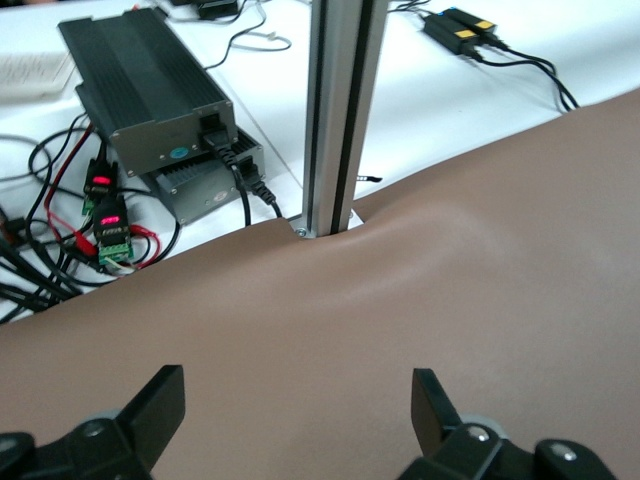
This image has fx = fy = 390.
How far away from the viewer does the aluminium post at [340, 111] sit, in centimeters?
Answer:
29.5 cm.
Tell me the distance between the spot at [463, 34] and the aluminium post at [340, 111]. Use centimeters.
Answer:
56.0 cm.
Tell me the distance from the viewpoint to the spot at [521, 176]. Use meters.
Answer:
0.505 m.
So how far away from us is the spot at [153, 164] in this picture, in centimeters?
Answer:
40.2 cm.
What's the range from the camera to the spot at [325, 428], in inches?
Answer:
12.1 in.
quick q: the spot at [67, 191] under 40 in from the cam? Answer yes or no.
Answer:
Yes.
